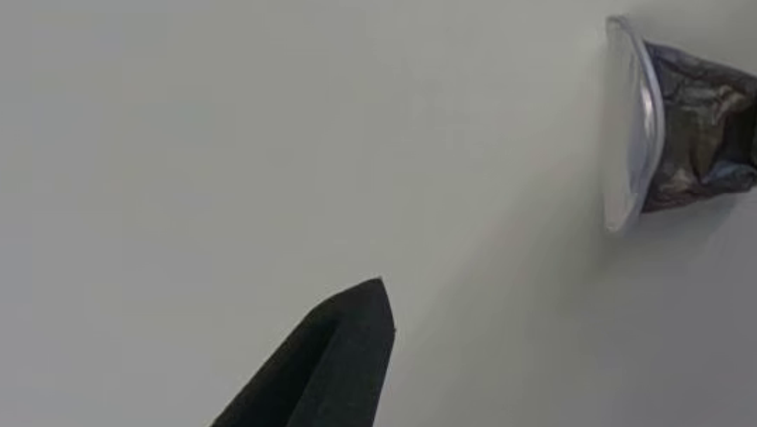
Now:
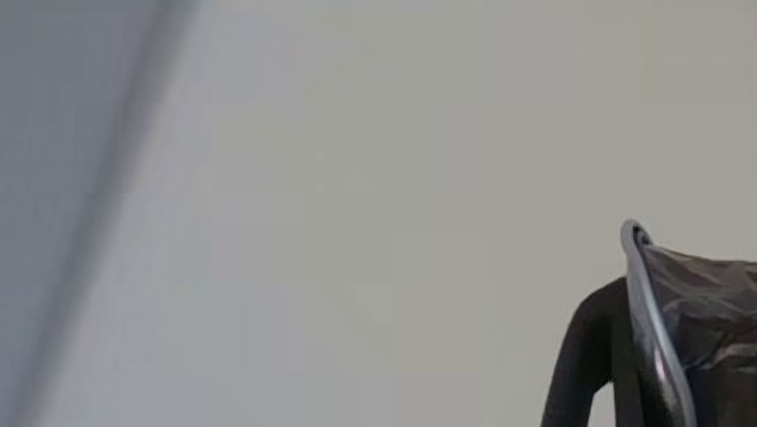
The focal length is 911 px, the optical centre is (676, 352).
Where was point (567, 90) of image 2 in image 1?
out of view
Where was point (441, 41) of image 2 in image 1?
out of view
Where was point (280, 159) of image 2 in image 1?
out of view
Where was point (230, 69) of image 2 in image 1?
out of view
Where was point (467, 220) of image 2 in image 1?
out of view
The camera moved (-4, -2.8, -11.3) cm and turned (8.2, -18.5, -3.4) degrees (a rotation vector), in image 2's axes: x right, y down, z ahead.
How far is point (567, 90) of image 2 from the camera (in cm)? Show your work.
Match in image 1: out of view, so can't triangulate
Estimated depth ≈ 29.9 cm
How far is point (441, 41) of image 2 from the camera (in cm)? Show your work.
Match in image 1: out of view, so can't triangulate
Estimated depth ≈ 31.3 cm
